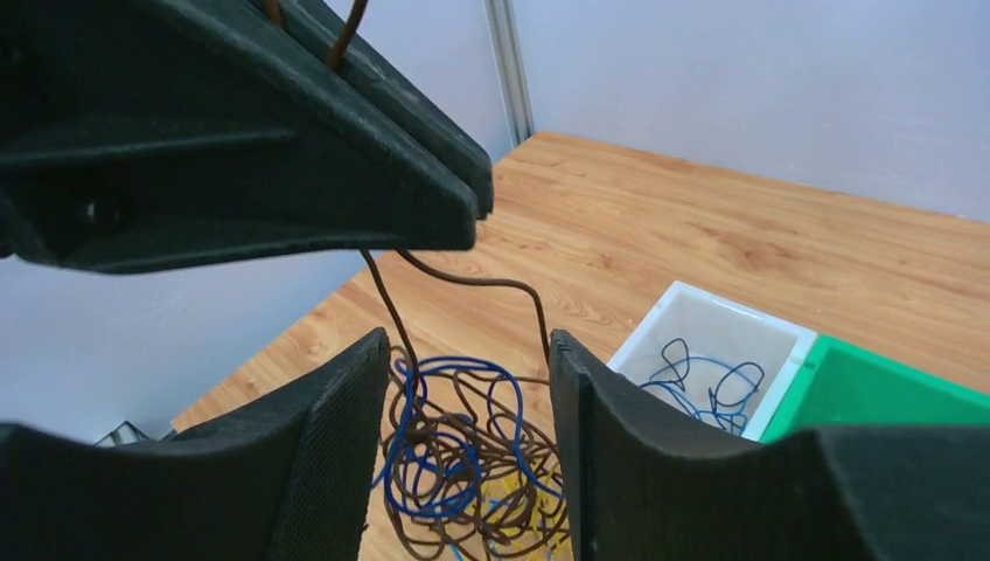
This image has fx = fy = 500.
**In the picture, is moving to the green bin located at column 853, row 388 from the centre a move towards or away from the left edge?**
Away from.

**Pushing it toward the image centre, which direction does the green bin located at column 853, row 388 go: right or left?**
Left.

